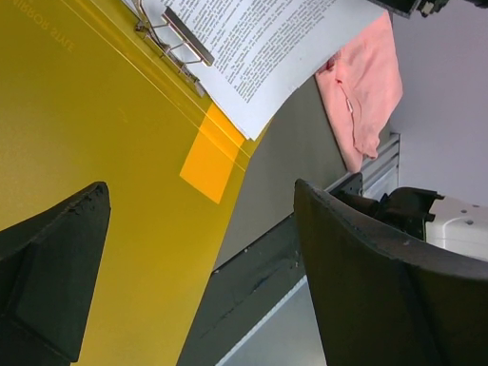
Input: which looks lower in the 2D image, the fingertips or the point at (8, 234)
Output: the point at (8, 234)
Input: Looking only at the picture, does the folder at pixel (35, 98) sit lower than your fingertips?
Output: no
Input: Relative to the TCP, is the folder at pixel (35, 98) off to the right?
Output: no
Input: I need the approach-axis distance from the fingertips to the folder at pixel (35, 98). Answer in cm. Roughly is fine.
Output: 10 cm
